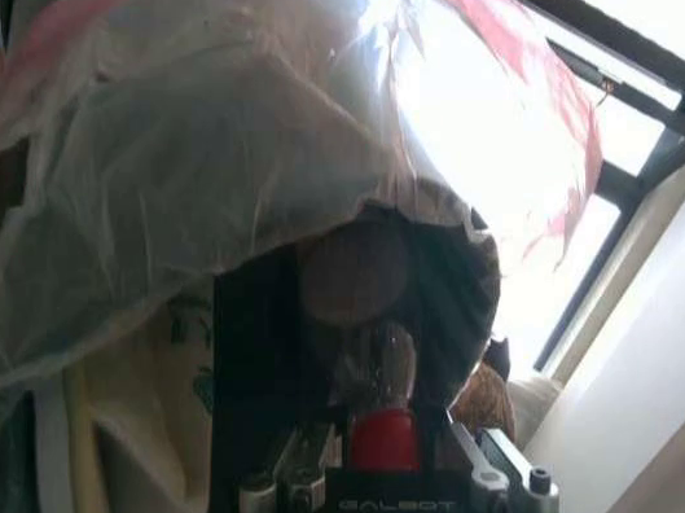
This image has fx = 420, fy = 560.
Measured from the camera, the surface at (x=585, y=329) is 2.9 m away.
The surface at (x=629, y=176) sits 2.6 m from the camera.
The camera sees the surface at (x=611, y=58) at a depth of 2.4 m.
